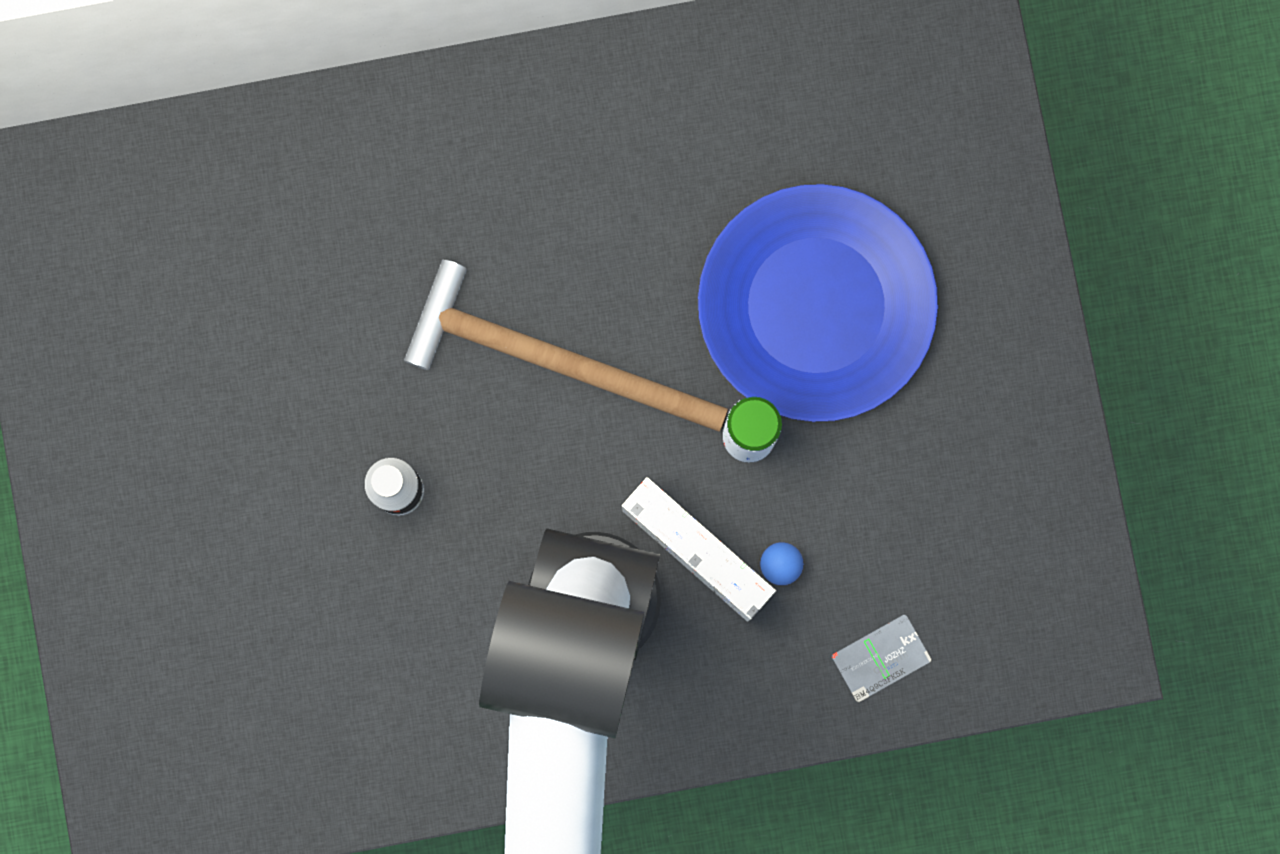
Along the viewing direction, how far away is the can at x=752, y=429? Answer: Its depth is about 2.50 m.
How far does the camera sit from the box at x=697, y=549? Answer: It's about 2.54 m away.
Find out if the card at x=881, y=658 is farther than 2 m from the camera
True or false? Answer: True.
